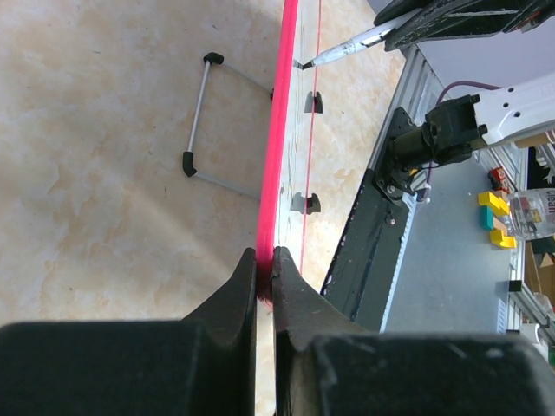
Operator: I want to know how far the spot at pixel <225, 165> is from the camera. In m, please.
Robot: 0.417 meters, roughly.
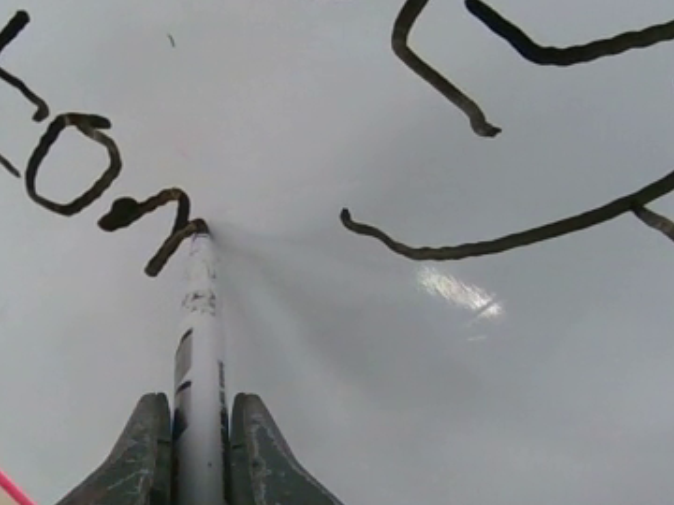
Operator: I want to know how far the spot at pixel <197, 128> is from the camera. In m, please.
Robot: 0.173 meters, roughly.
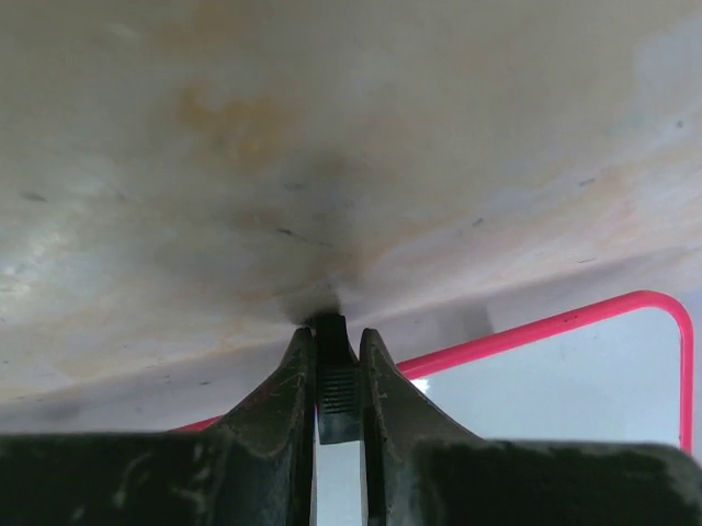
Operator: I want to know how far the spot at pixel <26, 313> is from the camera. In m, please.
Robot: 0.080 meters, roughly.
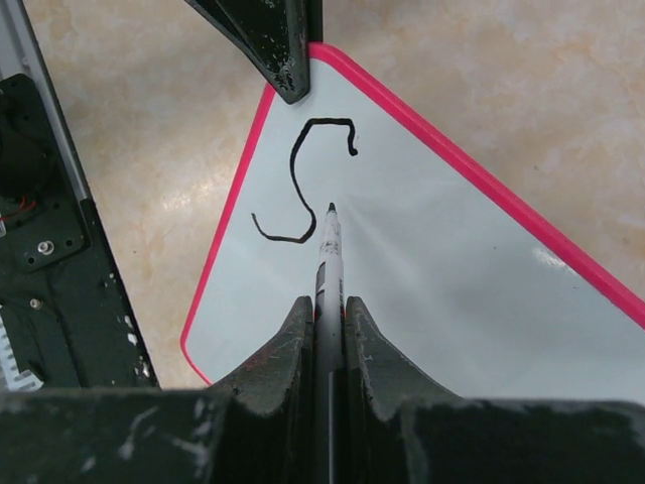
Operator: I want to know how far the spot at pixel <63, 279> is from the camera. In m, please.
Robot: 0.430 meters, roughly.
